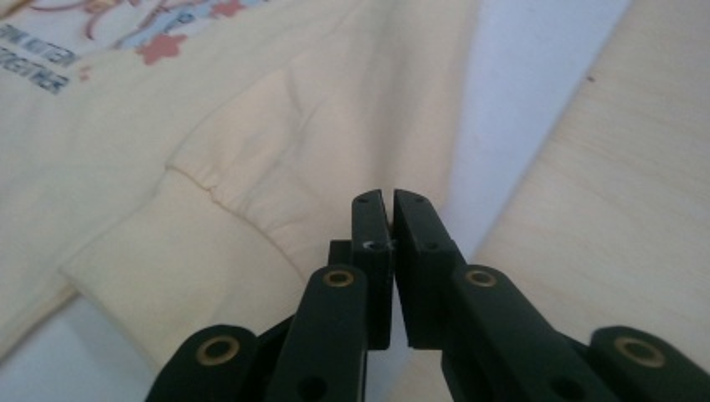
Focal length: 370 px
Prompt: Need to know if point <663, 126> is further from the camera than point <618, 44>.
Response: No

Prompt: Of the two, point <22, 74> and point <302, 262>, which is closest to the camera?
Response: Point <302, 262>

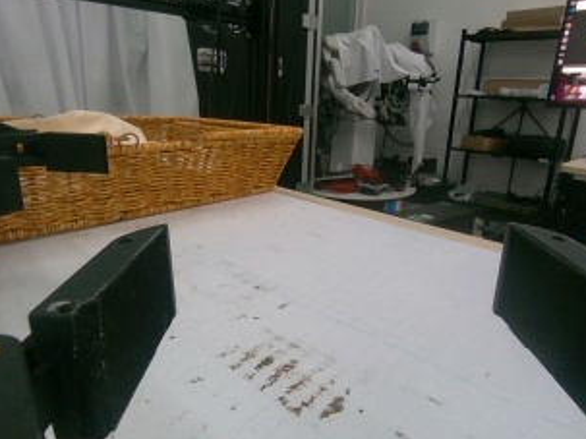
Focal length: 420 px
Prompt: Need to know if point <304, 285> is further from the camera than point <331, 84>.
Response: No

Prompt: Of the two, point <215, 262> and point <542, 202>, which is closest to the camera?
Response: Point <215, 262>

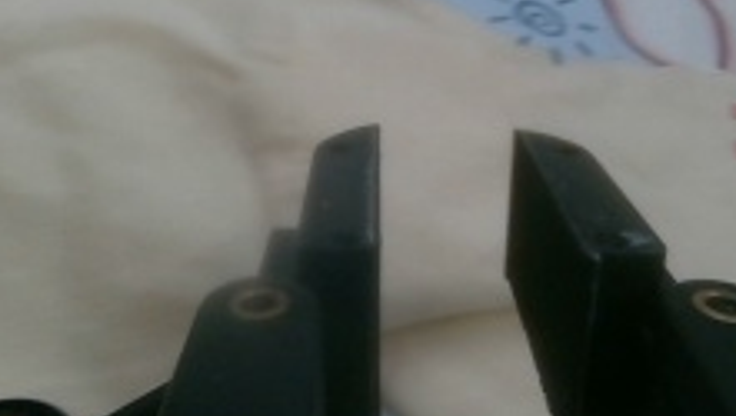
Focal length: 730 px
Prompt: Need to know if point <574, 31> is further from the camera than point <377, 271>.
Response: Yes

